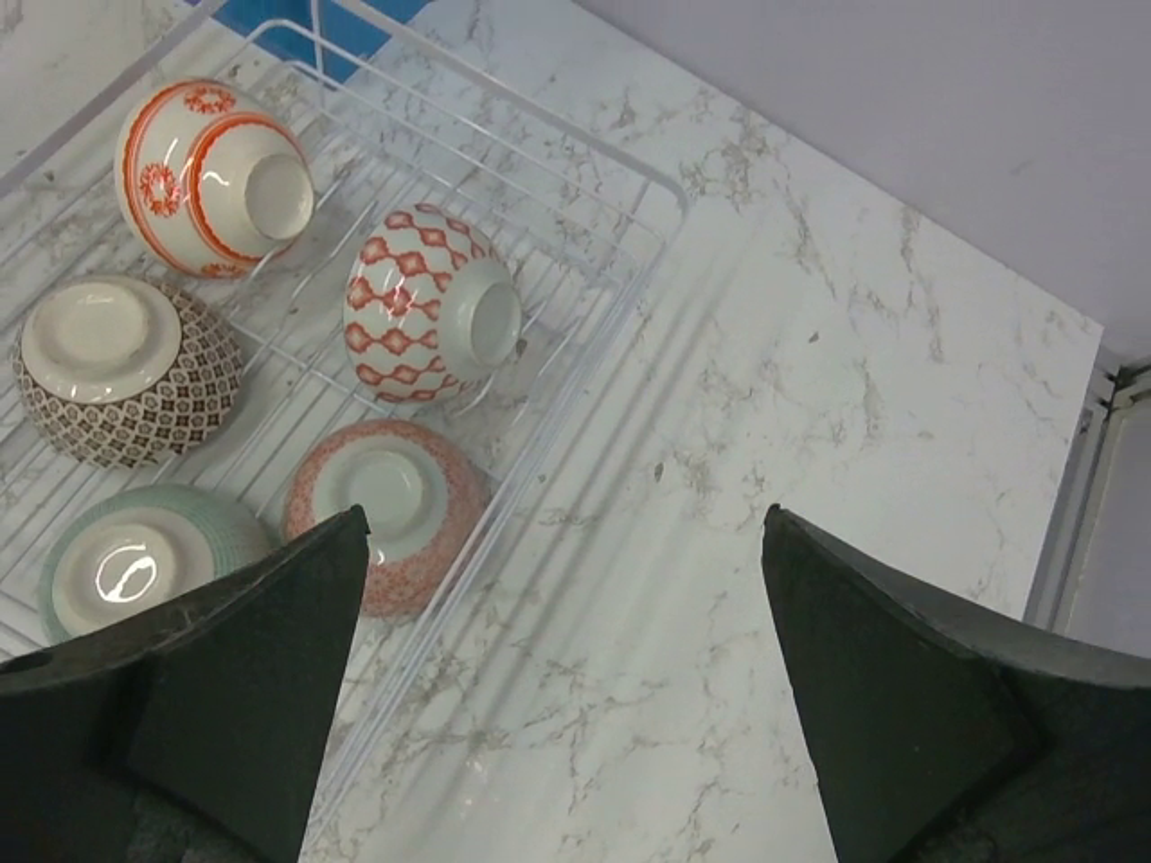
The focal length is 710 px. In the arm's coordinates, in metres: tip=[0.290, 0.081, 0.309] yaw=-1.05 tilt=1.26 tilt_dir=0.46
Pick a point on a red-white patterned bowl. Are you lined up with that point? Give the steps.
Red-white patterned bowl: at (428, 301)
Spot straight below the gripper: (475, 653)
Offset right in the image ≈ -0.040 m
Offset up in the image ≈ 0.162 m
Image right, in the arm's axes = (cos(yaw), sin(yaw)) = (cos(-1.05), sin(-1.05)) = (0.498, -0.867)
Image up, in the arm's axes = (-sin(yaw), cos(yaw)) = (0.867, 0.498)
Move = offset right × image right + offset up × image up = -0.040 × (0.498, -0.867) + 0.162 × (0.867, 0.498) = (0.121, 0.115) m
New position = tip + move = (0.290, 0.081) + (0.121, 0.115) = (0.411, 0.196) m
Length of the move = √(0.121² + 0.115²) = 0.167 m
Lined up (within 0.02 m)? 0.167 ≥ 0.02, so no
